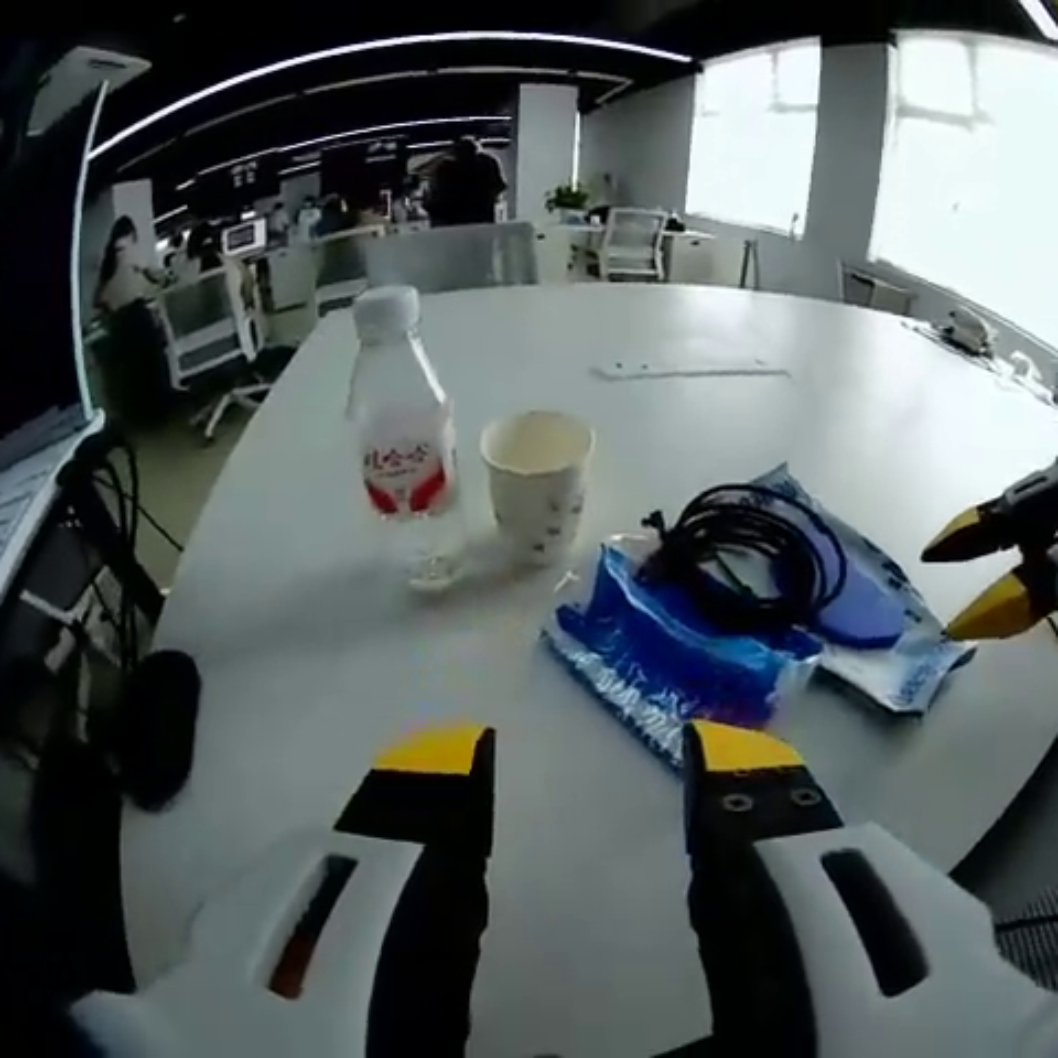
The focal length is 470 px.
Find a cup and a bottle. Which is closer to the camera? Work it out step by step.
Cup: pixel (534, 450), depth ≈ 30.2 cm
Bottle: pixel (402, 408), depth ≈ 20.3 cm
Comparison: 20.3 < 30.2
Closer: bottle
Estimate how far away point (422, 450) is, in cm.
21.6
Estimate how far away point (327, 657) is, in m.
0.231
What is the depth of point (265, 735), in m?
0.186
